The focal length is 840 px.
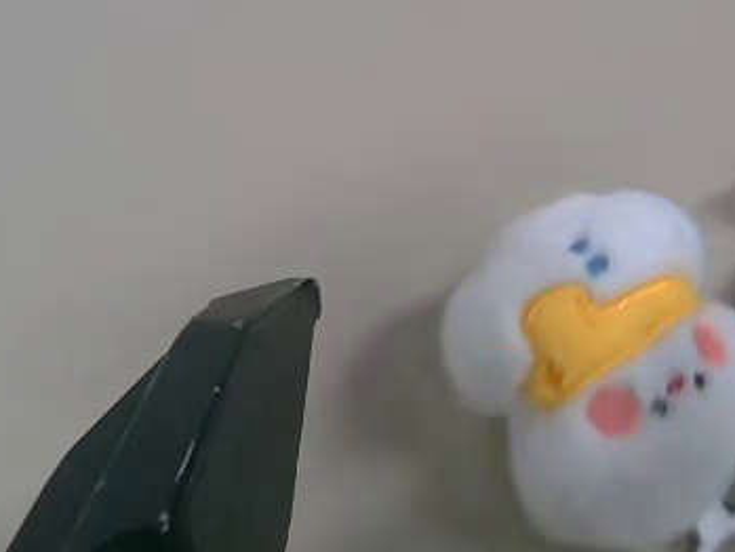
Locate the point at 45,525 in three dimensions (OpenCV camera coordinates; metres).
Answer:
(-0.024, 0.019, 0.065)

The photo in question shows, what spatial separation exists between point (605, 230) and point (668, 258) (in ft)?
0.044

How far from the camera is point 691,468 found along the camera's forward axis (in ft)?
0.469

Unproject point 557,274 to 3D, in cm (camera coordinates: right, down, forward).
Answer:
(3.5, 0.0, 15.1)

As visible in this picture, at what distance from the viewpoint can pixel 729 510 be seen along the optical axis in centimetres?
16.0

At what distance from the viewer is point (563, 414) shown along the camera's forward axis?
0.147 meters

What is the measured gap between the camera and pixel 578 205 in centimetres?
16.2

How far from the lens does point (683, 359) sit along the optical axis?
5.64 inches

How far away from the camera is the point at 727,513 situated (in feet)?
0.524

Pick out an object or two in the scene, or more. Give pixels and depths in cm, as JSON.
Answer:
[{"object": "plush charm", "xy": [616, 369], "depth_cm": 14.5}]

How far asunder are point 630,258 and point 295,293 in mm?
77

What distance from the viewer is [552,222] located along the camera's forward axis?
15.9 cm

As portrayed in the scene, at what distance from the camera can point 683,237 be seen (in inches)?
6.21

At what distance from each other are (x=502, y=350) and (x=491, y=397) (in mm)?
11

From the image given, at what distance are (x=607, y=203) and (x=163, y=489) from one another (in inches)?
4.71
